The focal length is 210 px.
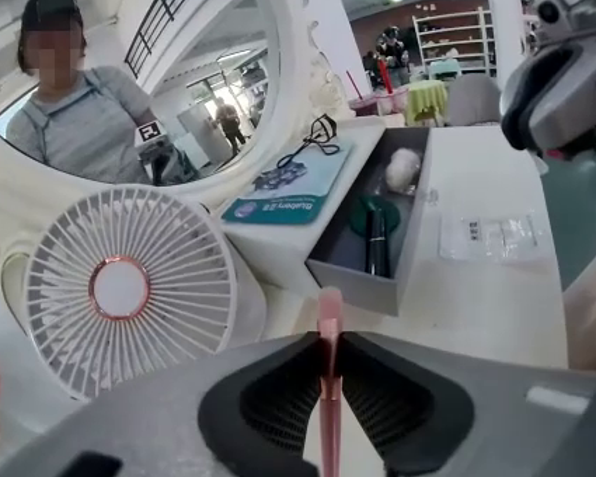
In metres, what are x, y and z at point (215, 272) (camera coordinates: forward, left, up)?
(0.146, 0.058, -0.024)

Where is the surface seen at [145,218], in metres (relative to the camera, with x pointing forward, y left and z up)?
(0.136, 0.109, 0.013)

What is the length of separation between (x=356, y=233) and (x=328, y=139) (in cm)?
14.8

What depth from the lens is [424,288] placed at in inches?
9.49

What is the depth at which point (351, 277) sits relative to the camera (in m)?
0.14

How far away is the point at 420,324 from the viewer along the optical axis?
216mm

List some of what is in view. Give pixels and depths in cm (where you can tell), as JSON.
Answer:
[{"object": "stick", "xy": [327, 430]}, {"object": "fan", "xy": [131, 289]}, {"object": "box", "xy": [351, 274], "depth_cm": 13.4}]

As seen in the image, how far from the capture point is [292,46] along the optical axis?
0.30m

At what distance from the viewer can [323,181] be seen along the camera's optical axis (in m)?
0.20

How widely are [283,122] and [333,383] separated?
34.3 cm

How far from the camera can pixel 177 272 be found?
13.4 cm

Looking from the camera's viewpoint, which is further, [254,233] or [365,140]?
[365,140]

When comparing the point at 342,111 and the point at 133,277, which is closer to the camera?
the point at 133,277

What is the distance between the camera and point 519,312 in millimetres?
158

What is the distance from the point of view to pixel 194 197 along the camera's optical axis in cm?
22.7

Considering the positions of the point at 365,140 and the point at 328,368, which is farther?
the point at 365,140

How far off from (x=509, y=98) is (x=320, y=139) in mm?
227

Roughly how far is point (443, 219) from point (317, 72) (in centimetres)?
38.0
